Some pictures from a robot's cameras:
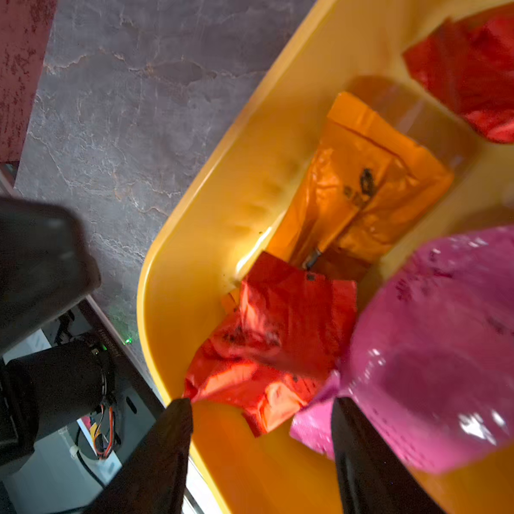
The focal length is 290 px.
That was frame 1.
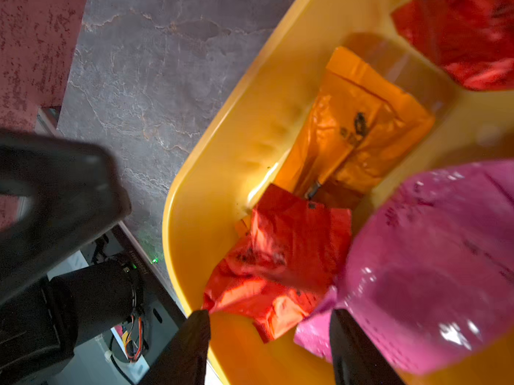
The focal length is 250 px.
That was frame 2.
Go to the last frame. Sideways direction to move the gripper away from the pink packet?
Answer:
Left.
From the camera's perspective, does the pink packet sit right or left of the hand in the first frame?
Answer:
Right.
